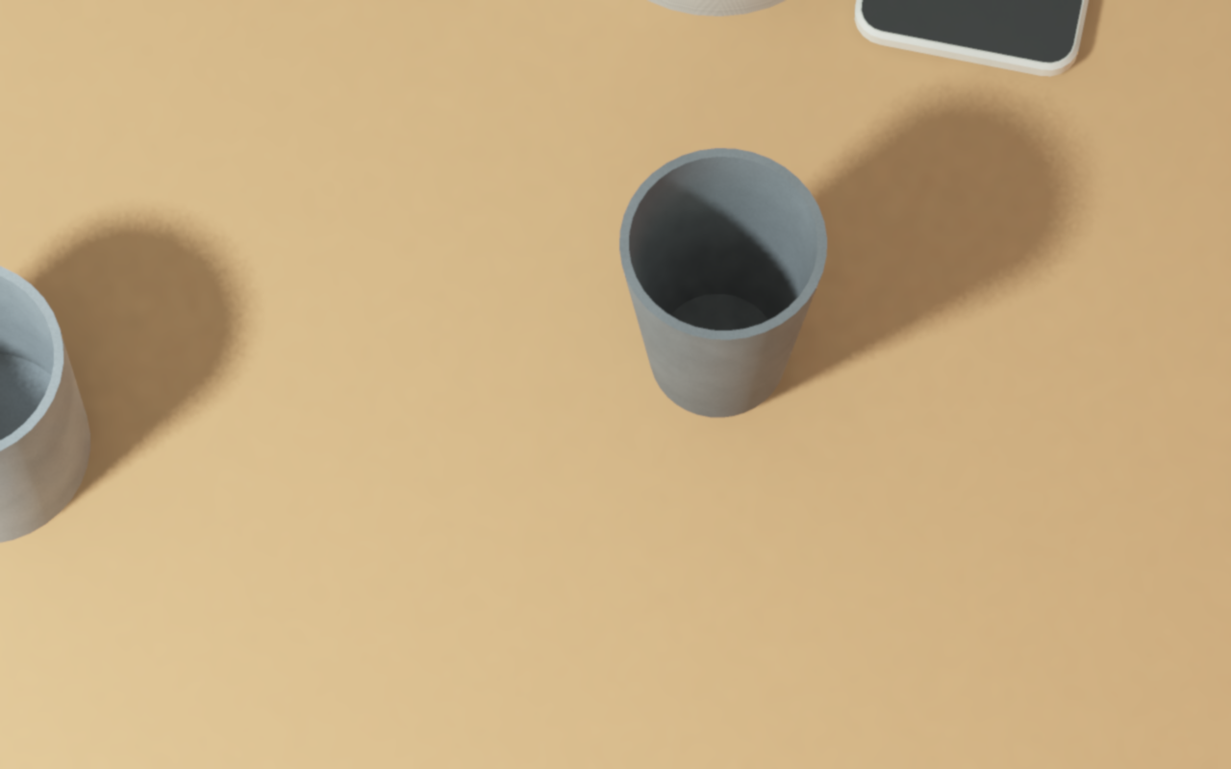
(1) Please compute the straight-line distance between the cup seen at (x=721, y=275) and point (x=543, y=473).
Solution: Approximately 0.09 metres.
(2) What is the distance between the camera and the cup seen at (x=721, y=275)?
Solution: Approximately 1.54 metres.
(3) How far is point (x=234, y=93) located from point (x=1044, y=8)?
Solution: Approximately 0.28 metres.
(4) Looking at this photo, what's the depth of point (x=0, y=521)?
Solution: Approximately 1.51 metres.
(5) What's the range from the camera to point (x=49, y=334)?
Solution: Approximately 1.49 metres.
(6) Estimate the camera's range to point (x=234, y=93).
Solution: Approximately 1.59 metres.
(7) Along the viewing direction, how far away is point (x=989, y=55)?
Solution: Approximately 1.58 metres.
